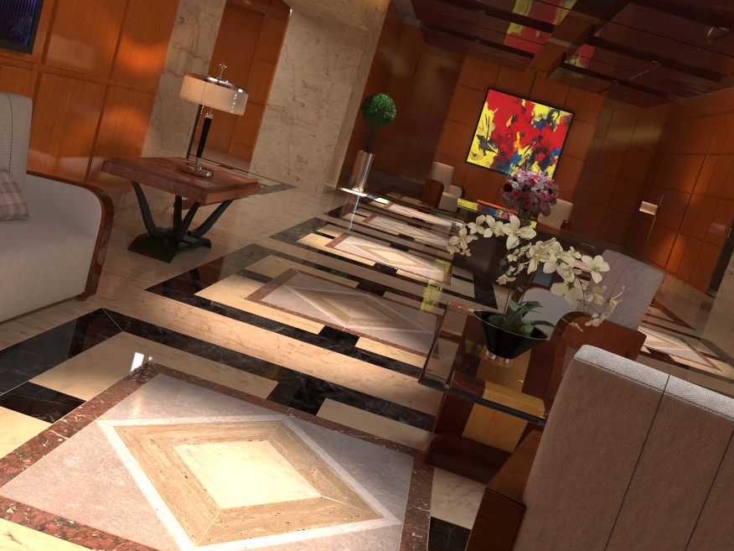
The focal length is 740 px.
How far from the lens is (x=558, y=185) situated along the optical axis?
16.5 metres

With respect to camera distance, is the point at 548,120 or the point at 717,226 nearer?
the point at 717,226

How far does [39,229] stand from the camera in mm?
3472

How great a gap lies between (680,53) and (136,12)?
7.11 m

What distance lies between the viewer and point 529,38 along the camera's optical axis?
37.1 feet

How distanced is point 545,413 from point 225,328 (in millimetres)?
2058

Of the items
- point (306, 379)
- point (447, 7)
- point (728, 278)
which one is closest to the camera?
point (306, 379)

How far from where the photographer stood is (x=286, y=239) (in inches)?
287

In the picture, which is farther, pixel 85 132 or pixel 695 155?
pixel 695 155

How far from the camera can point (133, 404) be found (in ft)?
9.61

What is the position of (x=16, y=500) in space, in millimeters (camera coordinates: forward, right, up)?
(2154, -988, -632)

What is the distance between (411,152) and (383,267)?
1202 cm

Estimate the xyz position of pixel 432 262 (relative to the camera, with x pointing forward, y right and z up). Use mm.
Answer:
(8621, 767, 157)

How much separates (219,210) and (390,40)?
40.5 ft

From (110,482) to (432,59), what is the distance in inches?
685

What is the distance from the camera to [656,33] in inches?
334

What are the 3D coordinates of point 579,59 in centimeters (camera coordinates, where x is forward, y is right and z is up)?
(1174, 342, 348)

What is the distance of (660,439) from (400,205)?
12886 mm

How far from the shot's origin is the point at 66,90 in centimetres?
444

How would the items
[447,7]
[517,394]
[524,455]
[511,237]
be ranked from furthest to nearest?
1. [447,7]
2. [511,237]
3. [517,394]
4. [524,455]

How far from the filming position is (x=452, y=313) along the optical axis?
385cm

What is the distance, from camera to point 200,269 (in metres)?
5.22

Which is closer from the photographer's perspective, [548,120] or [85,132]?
[85,132]
